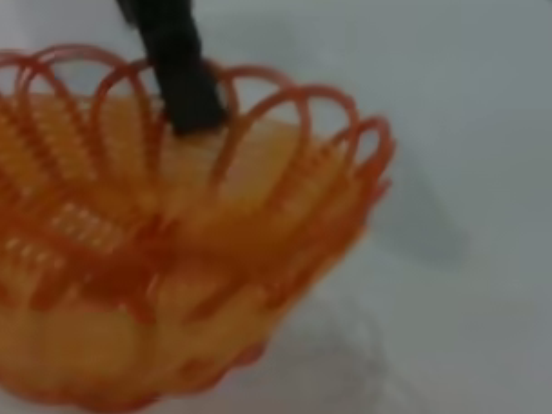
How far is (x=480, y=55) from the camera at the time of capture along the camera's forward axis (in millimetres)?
615

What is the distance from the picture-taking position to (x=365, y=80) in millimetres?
564

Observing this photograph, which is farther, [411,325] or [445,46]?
[445,46]

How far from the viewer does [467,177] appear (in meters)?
0.491

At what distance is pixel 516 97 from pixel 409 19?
10.2 centimetres

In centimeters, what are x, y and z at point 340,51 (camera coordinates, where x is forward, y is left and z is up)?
(59.2, -3.5, 8.4)

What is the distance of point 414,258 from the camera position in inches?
16.84

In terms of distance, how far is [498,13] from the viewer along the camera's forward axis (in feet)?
2.210

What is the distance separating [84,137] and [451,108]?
0.239m

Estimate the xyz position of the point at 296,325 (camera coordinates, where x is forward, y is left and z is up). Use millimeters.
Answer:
(380, -7, -41)

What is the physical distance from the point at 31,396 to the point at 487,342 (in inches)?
6.33

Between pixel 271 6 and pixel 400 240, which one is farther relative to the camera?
pixel 271 6

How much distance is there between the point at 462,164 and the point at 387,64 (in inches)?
4.10

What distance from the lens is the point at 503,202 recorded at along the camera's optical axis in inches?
18.68

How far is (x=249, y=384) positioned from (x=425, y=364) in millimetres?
62

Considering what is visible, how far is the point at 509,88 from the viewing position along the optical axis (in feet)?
1.905

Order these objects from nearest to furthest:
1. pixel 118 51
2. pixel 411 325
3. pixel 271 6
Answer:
1. pixel 411 325
2. pixel 118 51
3. pixel 271 6

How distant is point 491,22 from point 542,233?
236mm

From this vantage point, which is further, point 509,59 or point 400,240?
point 509,59

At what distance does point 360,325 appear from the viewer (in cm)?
38.5

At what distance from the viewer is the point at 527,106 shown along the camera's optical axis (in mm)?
563

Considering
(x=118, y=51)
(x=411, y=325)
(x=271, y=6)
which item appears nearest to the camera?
(x=411, y=325)

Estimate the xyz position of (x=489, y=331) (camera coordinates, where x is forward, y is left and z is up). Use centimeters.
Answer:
(39.4, -7.6, -4.4)
